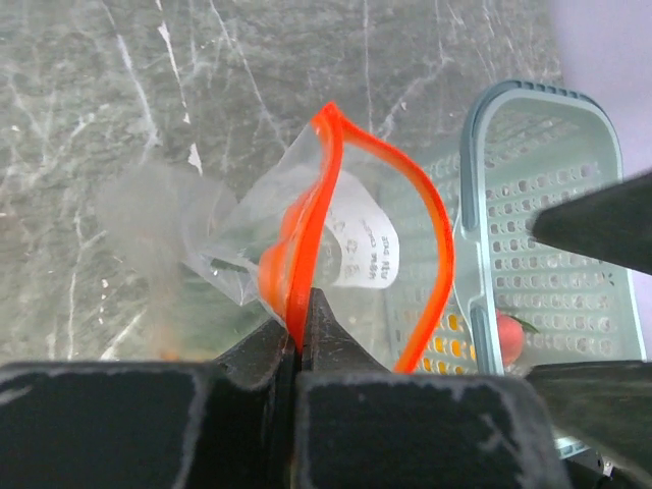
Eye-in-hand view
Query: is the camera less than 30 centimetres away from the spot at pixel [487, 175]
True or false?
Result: False.
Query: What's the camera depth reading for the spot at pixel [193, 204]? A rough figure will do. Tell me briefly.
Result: About 37 centimetres from the camera.
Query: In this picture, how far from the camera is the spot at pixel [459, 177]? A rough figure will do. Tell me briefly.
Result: 31 centimetres from the camera.
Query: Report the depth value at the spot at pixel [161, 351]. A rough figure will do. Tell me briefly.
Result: It's roughly 34 centimetres from the lens.
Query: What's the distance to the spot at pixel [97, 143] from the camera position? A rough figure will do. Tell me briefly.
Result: That's 34 centimetres.
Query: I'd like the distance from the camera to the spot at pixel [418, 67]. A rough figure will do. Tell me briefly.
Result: Approximately 50 centimetres.
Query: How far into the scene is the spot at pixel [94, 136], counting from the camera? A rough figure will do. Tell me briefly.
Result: It's roughly 34 centimetres from the lens.
